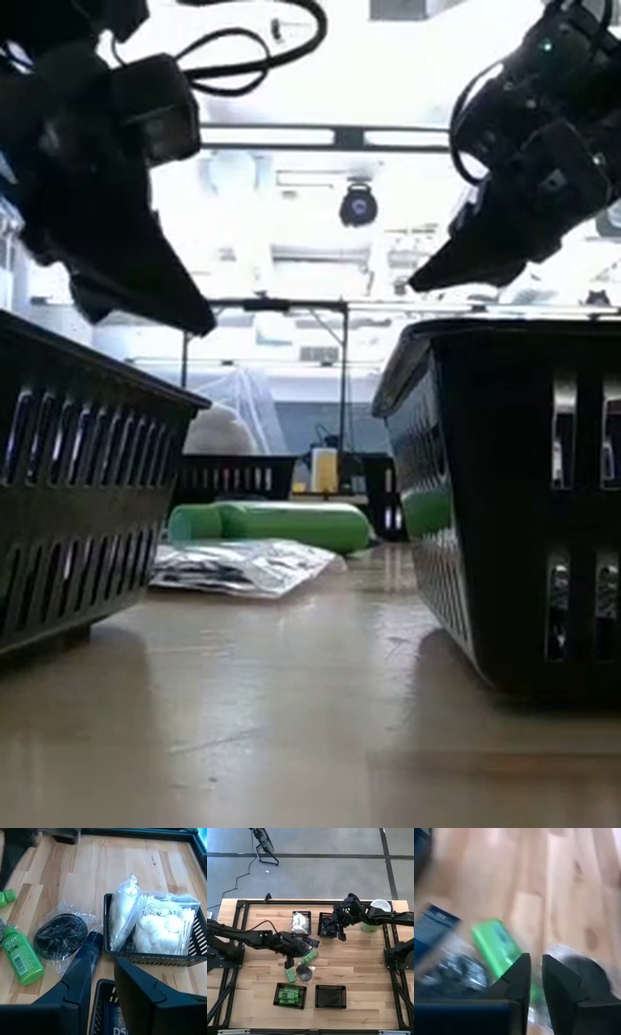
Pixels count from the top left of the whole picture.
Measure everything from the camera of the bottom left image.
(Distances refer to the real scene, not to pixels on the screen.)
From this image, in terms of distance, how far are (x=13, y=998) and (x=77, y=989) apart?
0.750 ft

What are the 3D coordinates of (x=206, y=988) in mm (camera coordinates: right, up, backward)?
(151, -84, -289)

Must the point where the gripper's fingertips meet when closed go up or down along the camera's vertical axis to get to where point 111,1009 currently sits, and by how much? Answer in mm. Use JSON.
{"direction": "down", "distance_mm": 83}

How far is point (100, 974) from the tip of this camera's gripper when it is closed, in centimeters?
18.0

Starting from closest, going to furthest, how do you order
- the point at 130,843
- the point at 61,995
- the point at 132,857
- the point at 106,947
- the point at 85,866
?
the point at 61,995
the point at 106,947
the point at 85,866
the point at 132,857
the point at 130,843

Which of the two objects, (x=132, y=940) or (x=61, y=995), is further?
(x=132, y=940)

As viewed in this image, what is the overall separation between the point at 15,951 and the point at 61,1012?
0.855ft

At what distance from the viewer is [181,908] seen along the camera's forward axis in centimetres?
28.6

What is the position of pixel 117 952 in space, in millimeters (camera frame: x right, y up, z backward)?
(17, -28, -251)

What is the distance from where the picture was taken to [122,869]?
0.444m

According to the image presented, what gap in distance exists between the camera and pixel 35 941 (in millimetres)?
298

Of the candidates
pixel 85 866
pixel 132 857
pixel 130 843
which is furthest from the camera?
pixel 130 843

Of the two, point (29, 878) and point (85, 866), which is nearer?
point (29, 878)

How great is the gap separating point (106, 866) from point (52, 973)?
0.287 m

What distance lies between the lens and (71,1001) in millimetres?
58

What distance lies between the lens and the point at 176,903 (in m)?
0.290

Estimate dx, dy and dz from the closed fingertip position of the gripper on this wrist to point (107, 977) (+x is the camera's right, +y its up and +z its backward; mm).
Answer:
(4, -51, -172)

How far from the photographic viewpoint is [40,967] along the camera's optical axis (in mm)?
256

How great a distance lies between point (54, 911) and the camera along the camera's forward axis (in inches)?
13.48

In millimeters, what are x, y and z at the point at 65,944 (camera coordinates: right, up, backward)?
(-61, -21, -298)

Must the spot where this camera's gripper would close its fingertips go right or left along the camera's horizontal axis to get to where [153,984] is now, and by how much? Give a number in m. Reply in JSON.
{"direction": "right", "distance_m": 0.017}

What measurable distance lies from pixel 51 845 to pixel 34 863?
88 mm

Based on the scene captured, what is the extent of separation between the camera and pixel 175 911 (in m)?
0.284

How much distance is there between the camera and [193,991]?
284 millimetres

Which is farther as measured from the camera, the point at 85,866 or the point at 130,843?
the point at 130,843

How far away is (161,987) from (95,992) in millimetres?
156

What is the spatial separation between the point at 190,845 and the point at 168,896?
0.329 meters
